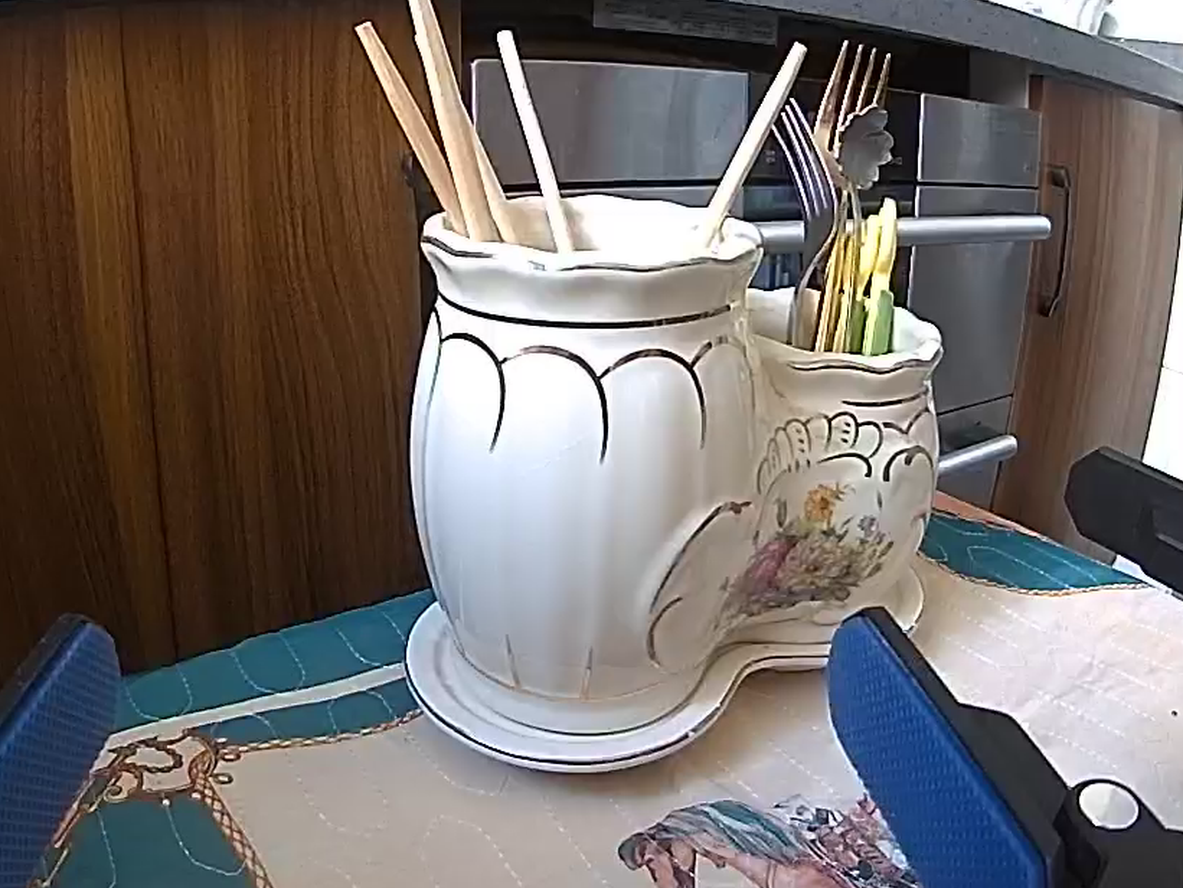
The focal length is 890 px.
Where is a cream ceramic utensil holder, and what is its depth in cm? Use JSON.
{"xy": [647, 485], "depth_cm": 19.5}
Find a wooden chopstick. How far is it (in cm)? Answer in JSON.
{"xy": [559, 225], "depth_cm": 24.8}
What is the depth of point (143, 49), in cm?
40.6
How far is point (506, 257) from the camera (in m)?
0.191
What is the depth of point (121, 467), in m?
0.463
